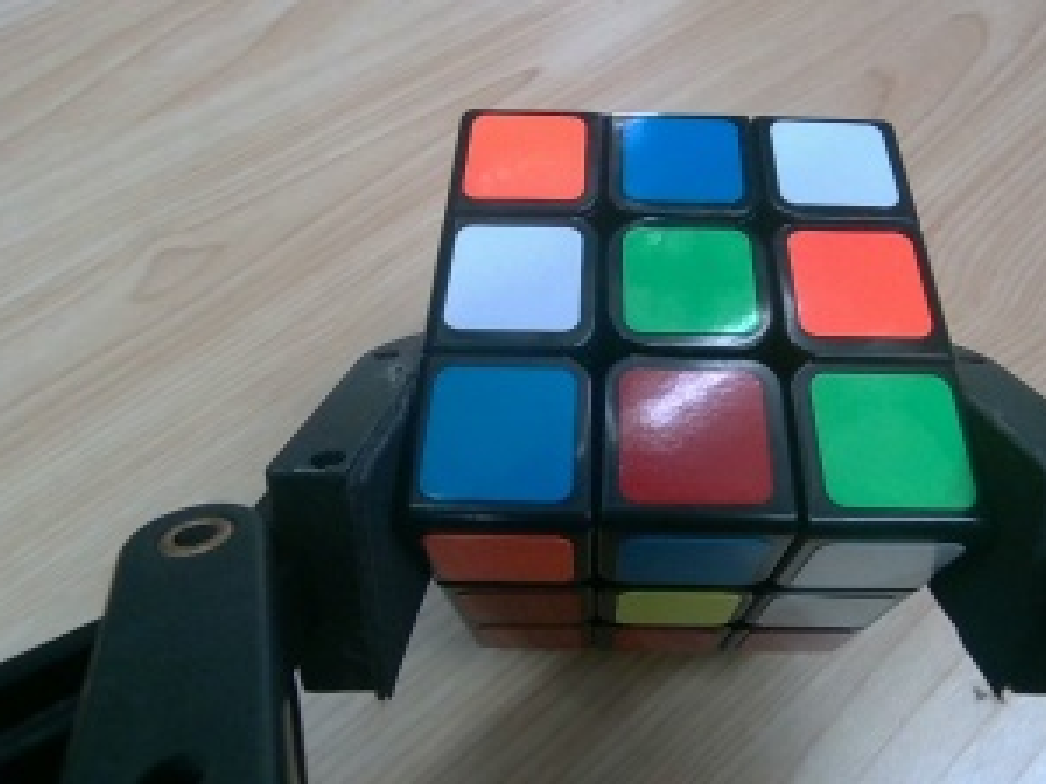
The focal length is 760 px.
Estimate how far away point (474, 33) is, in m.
0.211
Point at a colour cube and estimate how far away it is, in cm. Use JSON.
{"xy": [694, 474], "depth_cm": 7.7}
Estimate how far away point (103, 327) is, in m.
0.160
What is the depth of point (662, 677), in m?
0.129
